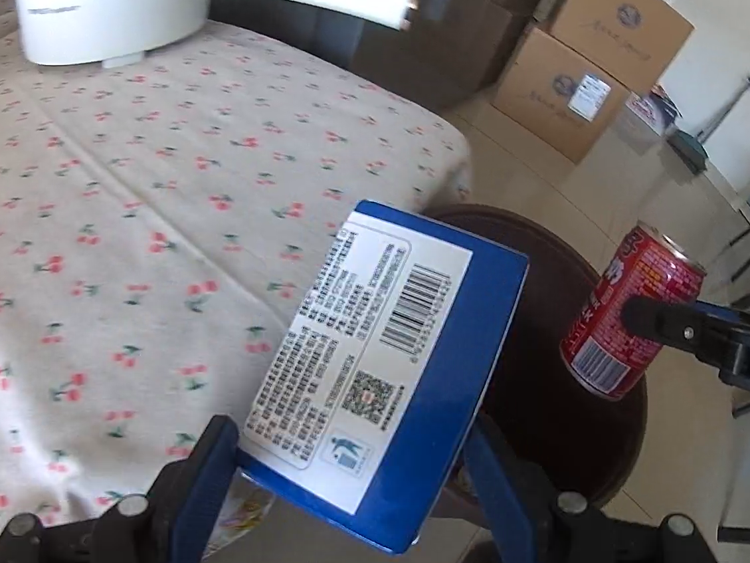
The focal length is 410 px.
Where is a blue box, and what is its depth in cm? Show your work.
Location: (386, 368)
Endpoints: (288, 328), (476, 413)
Size in pixels = sqrt((476 - 288)^2 + (413 - 328)^2) = 206 px
Real size ≈ 5.4 cm
Depth = focal length * real size / size in pixels = 410 * 5.4 / 206 = 10.7 cm
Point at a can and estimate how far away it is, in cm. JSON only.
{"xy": [602, 318], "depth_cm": 16.9}
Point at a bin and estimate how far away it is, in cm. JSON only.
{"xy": [552, 315], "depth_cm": 37.0}
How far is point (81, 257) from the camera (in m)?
0.182
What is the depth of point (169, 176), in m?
0.226
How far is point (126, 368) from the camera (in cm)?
16.0
